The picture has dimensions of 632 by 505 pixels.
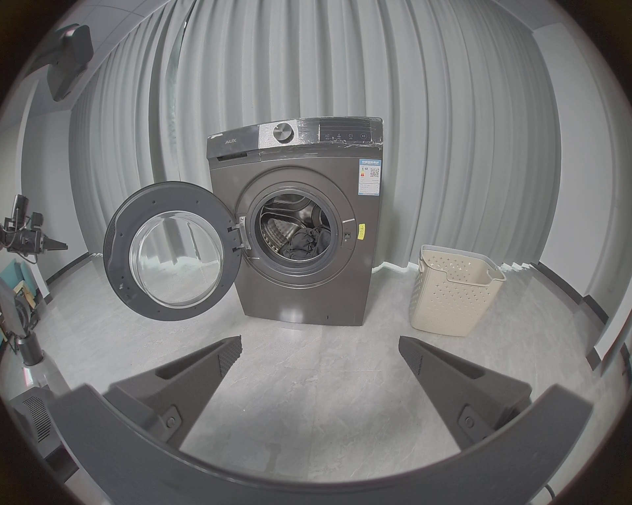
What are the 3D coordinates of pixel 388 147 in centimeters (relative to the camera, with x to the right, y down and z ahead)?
(44.2, -63.6, 88.9)

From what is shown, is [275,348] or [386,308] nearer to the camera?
[275,348]

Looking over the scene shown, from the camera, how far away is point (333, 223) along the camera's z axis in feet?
1.85

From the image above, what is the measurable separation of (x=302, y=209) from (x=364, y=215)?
373mm

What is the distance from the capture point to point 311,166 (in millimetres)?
488

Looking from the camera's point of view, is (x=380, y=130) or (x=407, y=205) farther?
(x=407, y=205)

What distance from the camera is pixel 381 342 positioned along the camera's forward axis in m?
0.69

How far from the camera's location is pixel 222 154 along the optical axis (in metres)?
0.48

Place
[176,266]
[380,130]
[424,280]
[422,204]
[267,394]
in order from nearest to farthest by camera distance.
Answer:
[380,130], [267,394], [424,280], [422,204], [176,266]

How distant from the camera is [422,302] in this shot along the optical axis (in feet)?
2.15

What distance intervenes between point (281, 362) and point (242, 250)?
1.590 feet

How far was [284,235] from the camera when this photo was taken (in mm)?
862

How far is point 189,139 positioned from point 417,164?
160.4 cm

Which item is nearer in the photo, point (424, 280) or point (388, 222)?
point (424, 280)

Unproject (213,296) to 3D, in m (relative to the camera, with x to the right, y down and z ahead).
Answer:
(-0.374, 0.161, 0.557)

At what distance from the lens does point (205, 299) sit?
1.748 ft

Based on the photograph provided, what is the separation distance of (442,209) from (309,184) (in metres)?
1.05

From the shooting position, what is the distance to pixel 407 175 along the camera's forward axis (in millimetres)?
971

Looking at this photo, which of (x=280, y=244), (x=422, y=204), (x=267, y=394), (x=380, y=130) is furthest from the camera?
(x=422, y=204)

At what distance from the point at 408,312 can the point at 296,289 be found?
616 mm

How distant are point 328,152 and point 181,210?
0.47 metres

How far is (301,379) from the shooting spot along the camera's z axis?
1.796 feet

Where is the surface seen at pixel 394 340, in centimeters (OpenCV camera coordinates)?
(35.7, 40.4, 68.2)
